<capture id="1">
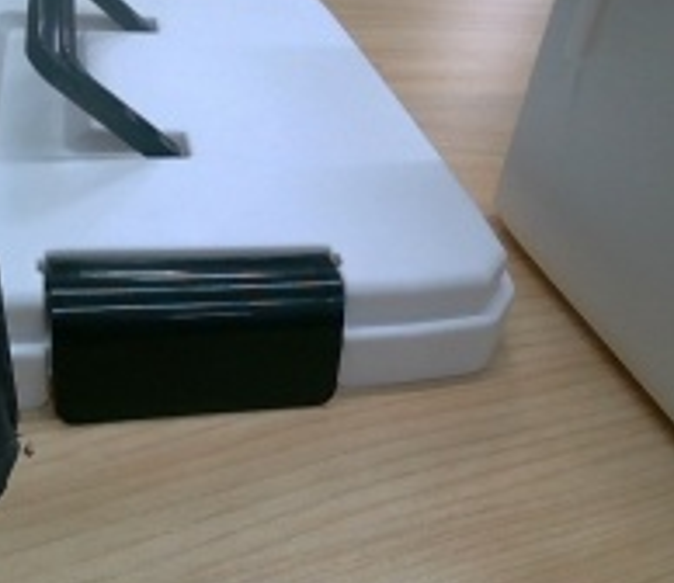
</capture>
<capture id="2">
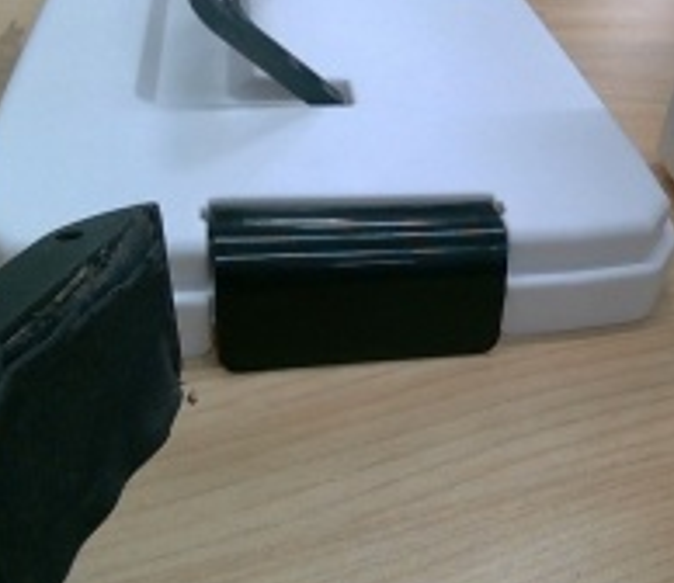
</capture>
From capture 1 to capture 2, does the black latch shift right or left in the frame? right
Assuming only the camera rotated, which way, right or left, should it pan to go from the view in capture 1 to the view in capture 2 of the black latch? left
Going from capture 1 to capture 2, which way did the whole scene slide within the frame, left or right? right
